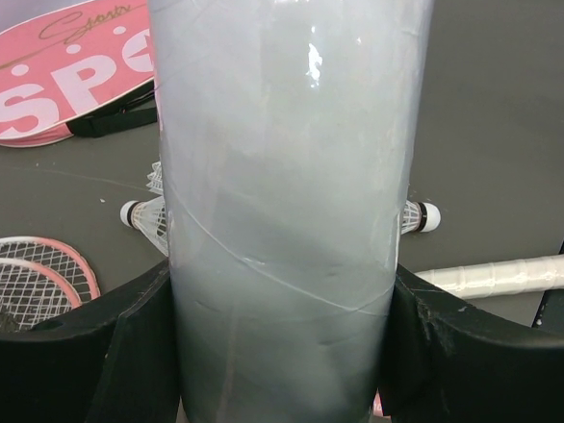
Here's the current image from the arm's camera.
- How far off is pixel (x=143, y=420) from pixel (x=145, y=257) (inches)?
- 11.3 inches
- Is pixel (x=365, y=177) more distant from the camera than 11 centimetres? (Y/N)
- N
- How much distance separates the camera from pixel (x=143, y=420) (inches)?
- 3.5 inches
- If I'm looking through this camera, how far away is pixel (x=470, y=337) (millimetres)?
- 66 millimetres
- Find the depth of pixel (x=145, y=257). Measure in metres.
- 0.358 metres
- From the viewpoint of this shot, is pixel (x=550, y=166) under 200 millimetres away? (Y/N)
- N
